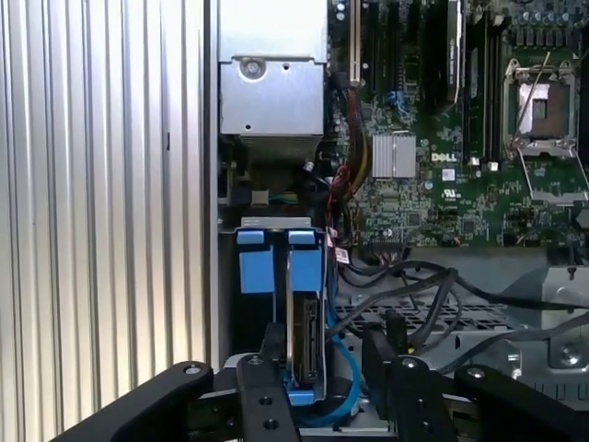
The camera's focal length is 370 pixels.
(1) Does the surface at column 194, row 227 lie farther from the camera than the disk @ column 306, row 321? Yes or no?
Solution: yes
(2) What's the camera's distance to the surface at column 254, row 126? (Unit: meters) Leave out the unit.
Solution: 0.220
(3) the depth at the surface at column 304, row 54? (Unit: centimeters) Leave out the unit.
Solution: 22.0
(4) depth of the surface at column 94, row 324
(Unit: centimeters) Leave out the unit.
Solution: 37.3
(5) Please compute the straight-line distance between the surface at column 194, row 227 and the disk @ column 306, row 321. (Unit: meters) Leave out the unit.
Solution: 0.188
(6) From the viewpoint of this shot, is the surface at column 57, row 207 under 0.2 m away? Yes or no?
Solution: no
